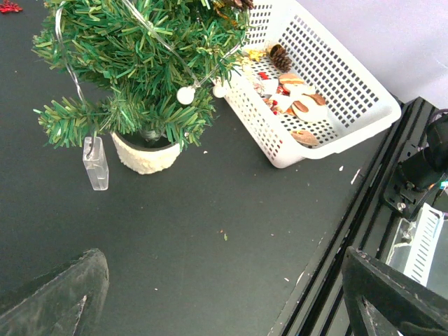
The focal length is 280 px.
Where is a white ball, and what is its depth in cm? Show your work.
Pixel: (185, 94)
Edges: (176, 95), (194, 95)
Apparent size = 194 - 176 = 18 px
Real size ~ 1.6 cm
Distance = focal length * real size / apparent size = 280 * 1.6 / 18 = 24.9 cm
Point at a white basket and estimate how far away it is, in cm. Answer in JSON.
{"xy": [362, 108], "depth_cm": 50.6}
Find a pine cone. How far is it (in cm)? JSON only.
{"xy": [282, 61], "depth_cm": 58.1}
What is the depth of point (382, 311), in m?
0.073
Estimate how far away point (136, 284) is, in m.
0.315
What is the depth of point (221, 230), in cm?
37.7
